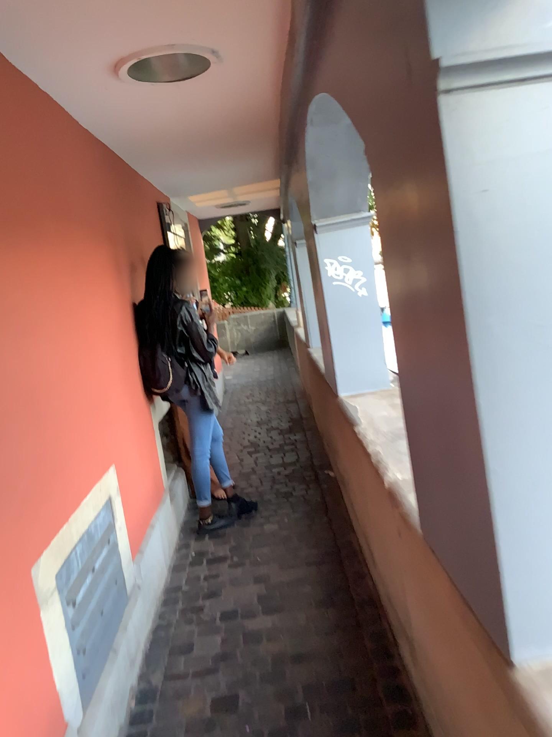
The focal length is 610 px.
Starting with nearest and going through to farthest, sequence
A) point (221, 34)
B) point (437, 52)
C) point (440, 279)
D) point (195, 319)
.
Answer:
point (437, 52)
point (440, 279)
point (221, 34)
point (195, 319)

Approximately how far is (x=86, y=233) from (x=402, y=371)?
1.62 meters

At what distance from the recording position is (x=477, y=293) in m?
0.92

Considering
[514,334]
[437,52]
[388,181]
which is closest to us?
[437,52]

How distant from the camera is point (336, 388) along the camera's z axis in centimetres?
343

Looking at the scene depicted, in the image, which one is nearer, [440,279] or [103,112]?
[440,279]

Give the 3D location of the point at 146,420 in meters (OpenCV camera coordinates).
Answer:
(-0.67, 0.31, 3.21)

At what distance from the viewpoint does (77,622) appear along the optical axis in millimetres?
1853

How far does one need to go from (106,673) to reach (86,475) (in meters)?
0.65

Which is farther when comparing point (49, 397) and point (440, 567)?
point (49, 397)

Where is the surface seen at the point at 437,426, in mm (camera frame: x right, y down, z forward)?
(329, 133, 1241)

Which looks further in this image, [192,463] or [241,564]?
[192,463]

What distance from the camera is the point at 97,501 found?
2.16m

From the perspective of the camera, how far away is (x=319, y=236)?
3137mm

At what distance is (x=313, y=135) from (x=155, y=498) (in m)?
1.97

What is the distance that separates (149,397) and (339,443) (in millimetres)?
1092

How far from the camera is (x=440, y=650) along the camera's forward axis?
1.52 meters

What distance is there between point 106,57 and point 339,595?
2.29 m

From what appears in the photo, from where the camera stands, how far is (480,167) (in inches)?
35.6

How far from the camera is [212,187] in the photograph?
495 cm

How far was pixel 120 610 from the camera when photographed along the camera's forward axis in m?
2.27

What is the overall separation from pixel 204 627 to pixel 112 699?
59 centimetres

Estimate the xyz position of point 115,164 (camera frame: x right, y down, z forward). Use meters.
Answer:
(-0.87, -1.07, 3.32)
